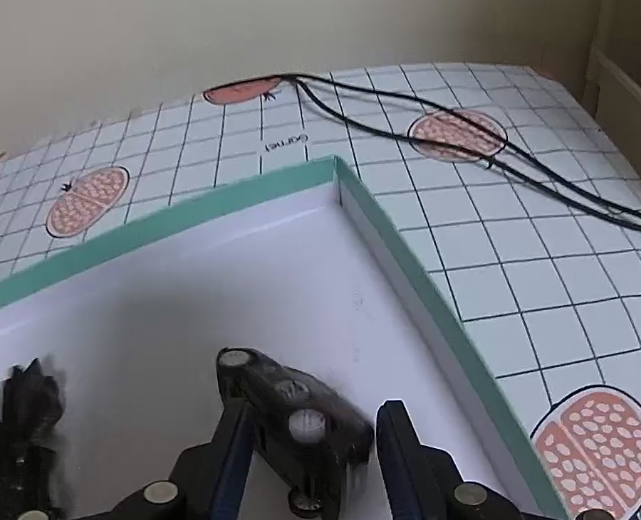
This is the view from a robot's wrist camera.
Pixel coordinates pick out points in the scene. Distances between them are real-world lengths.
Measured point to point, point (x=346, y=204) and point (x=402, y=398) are one hundred six millimetres apart.
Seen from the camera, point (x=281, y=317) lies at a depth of one hundred ninety-four millimetres.
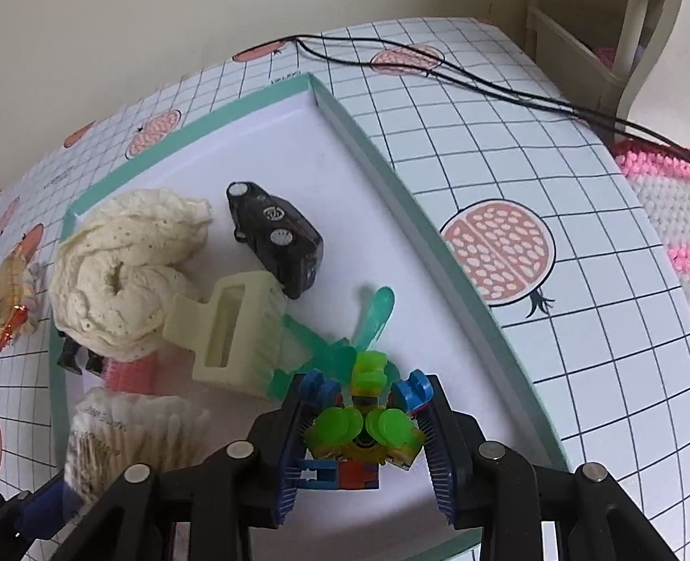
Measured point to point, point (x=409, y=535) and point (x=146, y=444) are one hundred nine millimetres apart.
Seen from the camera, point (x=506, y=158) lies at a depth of two hundred one millimetres.
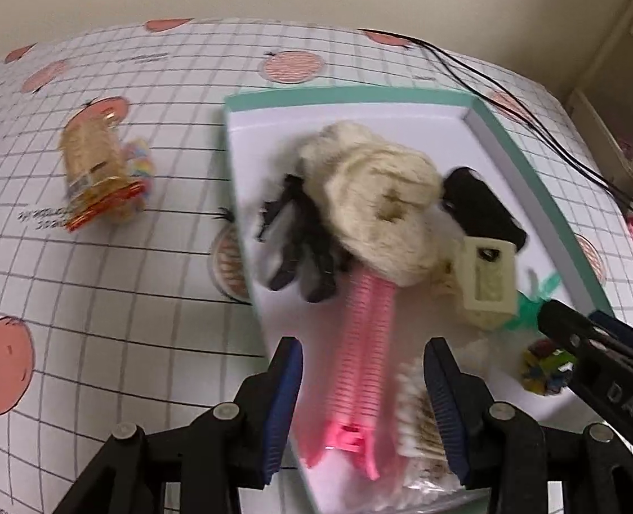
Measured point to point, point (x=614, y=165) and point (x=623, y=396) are four hundred sixty-five millimetres apart.
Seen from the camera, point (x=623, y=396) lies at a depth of seventy millimetres.
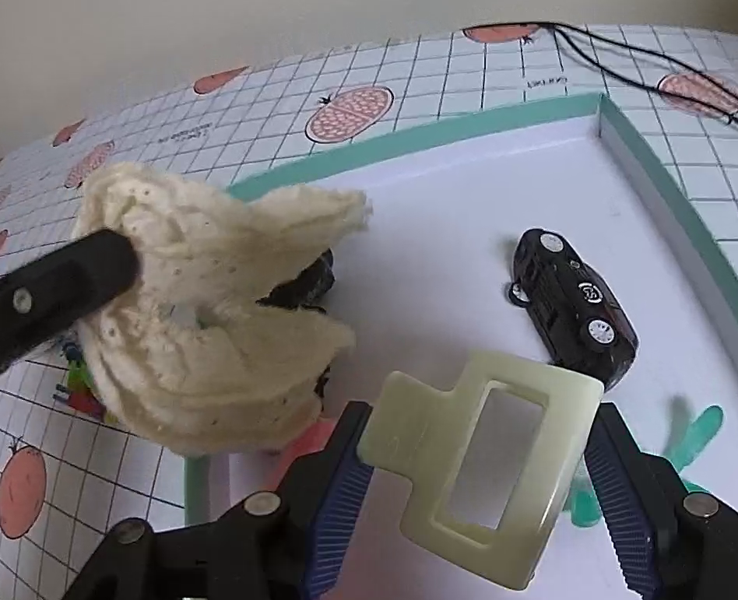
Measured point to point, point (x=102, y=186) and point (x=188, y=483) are one hundred seventeen millimetres apart.
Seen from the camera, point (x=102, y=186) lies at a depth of one hundred twenty-five millimetres.
